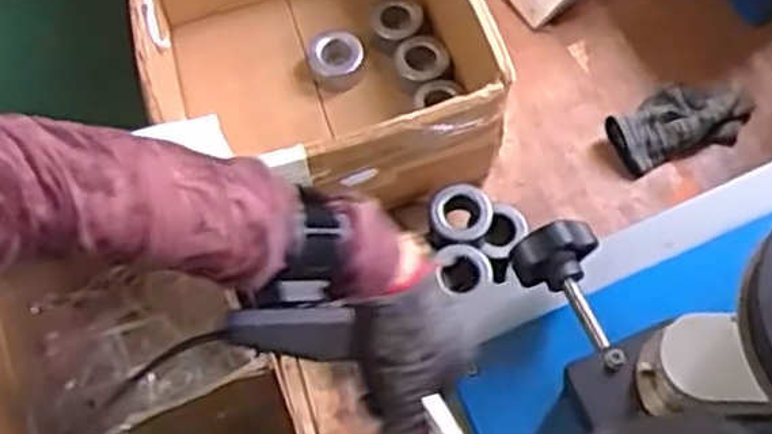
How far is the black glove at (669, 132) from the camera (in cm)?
98.8
